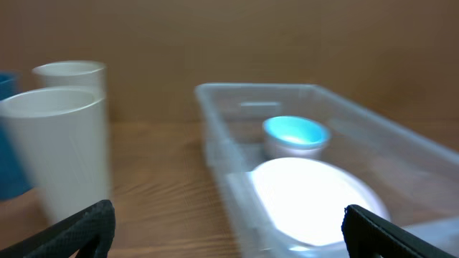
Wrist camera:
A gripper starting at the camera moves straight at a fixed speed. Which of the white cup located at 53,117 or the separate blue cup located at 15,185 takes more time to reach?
the separate blue cup

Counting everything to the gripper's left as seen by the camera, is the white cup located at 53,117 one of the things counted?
yes

